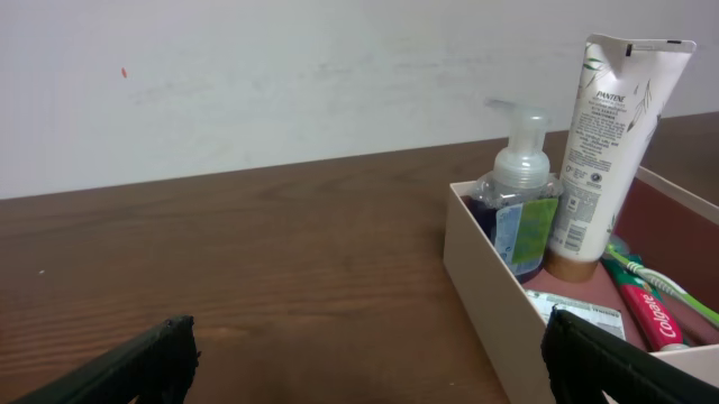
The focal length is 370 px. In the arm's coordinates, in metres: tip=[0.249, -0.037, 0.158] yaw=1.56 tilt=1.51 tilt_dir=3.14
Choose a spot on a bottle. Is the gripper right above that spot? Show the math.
Bottle: at (515, 192)
Where the gripper would land: below the image
Error right in the image ≈ 0.120 m
Error up in the image ≈ 0.191 m
Image right, in the arm's axes = (cos(yaw), sin(yaw)) = (cos(1.56), sin(1.56)) = (0.011, 1.000)
Image up, in the arm's axes = (-sin(yaw), cos(yaw)) = (-1.000, 0.011)
Move = error right × image right + error up × image up = 0.120 × (0.011, 1.000) + 0.191 × (-1.000, 0.011) = (-0.190, 0.122) m
Target = tip + move = (0.249, -0.037) + (-0.190, 0.122) = (0.059, 0.085) m
Distance to move = √((-0.190)² + 0.122²) = 0.226 m
Lined up (within 0.02 m)? 0.226 ≥ 0.02, so no
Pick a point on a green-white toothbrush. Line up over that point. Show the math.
Green-white toothbrush: at (615, 250)
Where the gripper would land: below the image
Error right in the image ≈ 0.241 m
Error up in the image ≈ 0.216 m
Image right, in the arm's axes = (cos(yaw), sin(yaw)) = (cos(1.56), sin(1.56)) = (0.011, 1.000)
Image up, in the arm's axes = (-sin(yaw), cos(yaw)) = (-1.000, 0.011)
Move = error right × image right + error up × image up = 0.241 × (0.011, 1.000) + 0.216 × (-1.000, 0.011) = (-0.213, 0.243) m
Target = tip + move = (0.249, -0.037) + (-0.213, 0.243) = (0.036, 0.206) m
Distance to move = √((-0.213)² + 0.243²) = 0.323 m
Lined up already (within 0.02 m)? 0.323 ≥ 0.02, so no
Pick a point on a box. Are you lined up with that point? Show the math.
Box: at (667, 225)
Where the gripper would land: below the image
Error right in the image ≈ 0.268 m
Error up in the image ≈ 0.204 m
Image right, in the arm's axes = (cos(yaw), sin(yaw)) = (cos(1.56), sin(1.56)) = (0.011, 1.000)
Image up, in the arm's axes = (-sin(yaw), cos(yaw)) = (-1.000, 0.011)
Move = error right × image right + error up × image up = 0.268 × (0.011, 1.000) + 0.204 × (-1.000, 0.011) = (-0.201, 0.270) m
Target = tip + move = (0.249, -0.037) + (-0.201, 0.270) = (0.048, 0.233) m
Distance to move = √((-0.201)² + 0.270²) = 0.337 m
Lined up (within 0.02 m)? 0.337 ≥ 0.02, so no
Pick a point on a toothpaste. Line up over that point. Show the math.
Toothpaste: at (640, 295)
Where the gripper would land: below the image
Error right in the image ≈ 0.229 m
Error up in the image ≈ 0.158 m
Image right, in the arm's axes = (cos(yaw), sin(yaw)) = (cos(1.56), sin(1.56)) = (0.011, 1.000)
Image up, in the arm's axes = (-sin(yaw), cos(yaw)) = (-1.000, 0.011)
Move = error right × image right + error up × image up = 0.229 × (0.011, 1.000) + 0.158 × (-1.000, 0.011) = (-0.155, 0.231) m
Target = tip + move = (0.249, -0.037) + (-0.155, 0.231) = (0.094, 0.194) m
Distance to move = √((-0.155)² + 0.231²) = 0.278 m
Lined up already (within 0.02 m)? 0.278 ≥ 0.02, so no
